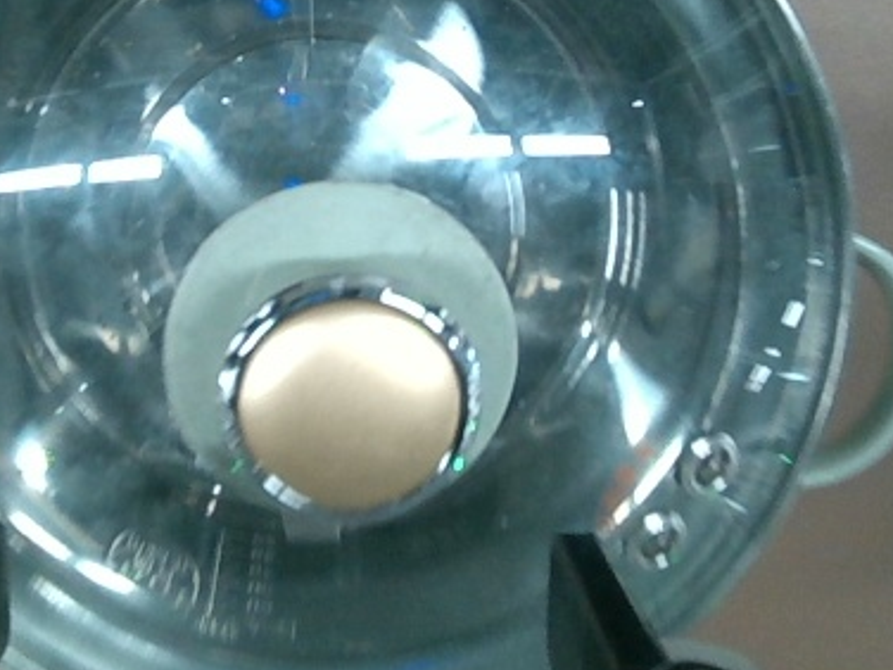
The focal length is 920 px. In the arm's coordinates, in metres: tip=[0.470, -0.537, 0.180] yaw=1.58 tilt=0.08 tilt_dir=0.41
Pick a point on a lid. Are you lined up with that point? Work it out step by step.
Lid: pixel (1, 172)
Spot straight below the gripper: (294, 316)
Gap right in the picture ≈ -0.068 m
Gap up in the picture ≈ 0.067 m
Picture right, in the arm's axes = (cos(yaw), sin(yaw)) = (cos(1.58), sin(1.58)) = (-0.009, 1.000)
Picture up, in the arm's axes = (-sin(yaw), cos(yaw)) = (-1.000, -0.009)
Move = gap right × picture right + gap up × picture up = -0.068 × (-0.009, 1.000) + 0.067 × (-1.000, -0.009) = (-0.066, -0.069) m
Target = tip + move = (0.470, -0.537) + (-0.066, -0.069) = (0.404, -0.606) m
Distance to move = √((-0.066)² + (-0.069)²) = 0.095 m
Lined up (within 0.02 m)? 0.095 ≥ 0.02, so no
